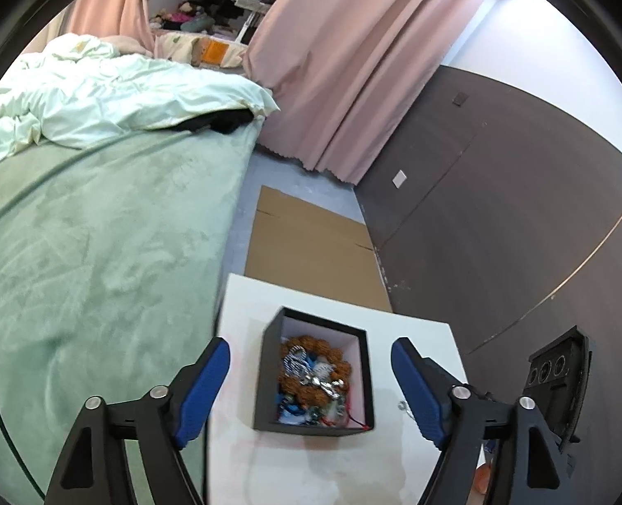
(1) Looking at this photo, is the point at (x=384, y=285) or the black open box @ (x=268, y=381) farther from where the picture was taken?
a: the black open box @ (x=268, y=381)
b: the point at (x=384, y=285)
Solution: b
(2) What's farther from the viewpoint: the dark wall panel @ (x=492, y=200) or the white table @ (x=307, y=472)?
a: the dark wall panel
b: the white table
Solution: a
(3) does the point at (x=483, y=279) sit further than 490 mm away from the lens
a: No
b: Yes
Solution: b
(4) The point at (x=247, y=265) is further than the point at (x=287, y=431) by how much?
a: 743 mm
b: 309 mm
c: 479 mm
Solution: a
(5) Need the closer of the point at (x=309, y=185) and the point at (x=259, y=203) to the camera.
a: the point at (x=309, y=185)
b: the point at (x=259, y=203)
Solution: b
